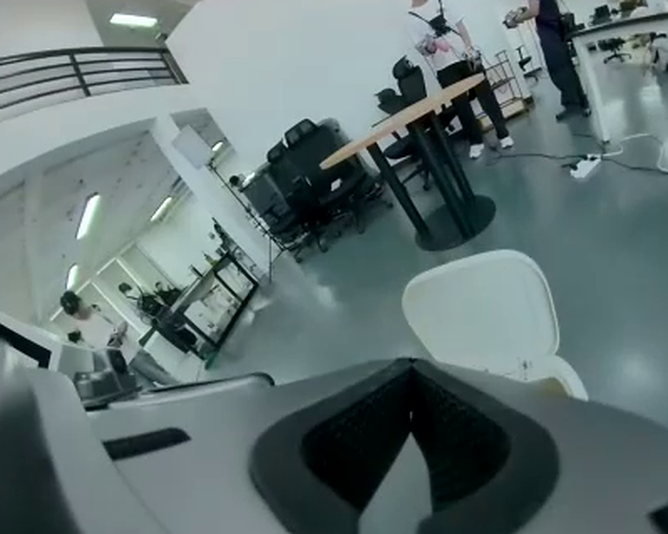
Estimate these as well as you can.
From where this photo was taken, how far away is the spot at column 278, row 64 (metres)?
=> I'd say 2.627 m.
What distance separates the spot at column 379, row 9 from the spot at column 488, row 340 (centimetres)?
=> About 342.1 cm.
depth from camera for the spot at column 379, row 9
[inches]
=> Somewhere near 78.8 in.
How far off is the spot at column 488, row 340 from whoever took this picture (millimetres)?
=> Depth: 308 mm.
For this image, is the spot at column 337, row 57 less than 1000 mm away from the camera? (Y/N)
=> N
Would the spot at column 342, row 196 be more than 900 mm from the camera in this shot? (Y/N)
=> Y
